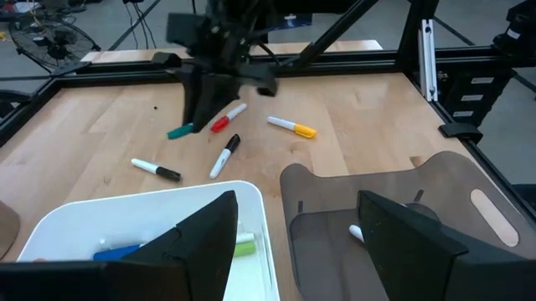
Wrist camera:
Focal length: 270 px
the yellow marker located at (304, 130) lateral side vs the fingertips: Right.
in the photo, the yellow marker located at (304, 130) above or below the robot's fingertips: Above.
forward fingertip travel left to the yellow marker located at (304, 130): 314 mm.
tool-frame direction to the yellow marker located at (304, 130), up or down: Down.
